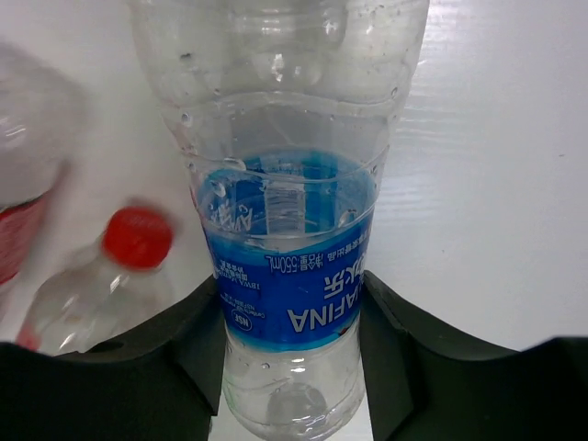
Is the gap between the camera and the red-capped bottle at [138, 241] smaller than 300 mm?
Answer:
Yes
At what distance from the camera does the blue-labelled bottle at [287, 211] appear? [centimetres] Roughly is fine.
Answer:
10 cm
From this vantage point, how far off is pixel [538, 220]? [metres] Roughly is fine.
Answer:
0.18 m
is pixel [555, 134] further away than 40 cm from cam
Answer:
No
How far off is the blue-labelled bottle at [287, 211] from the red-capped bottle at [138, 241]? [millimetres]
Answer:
94 mm
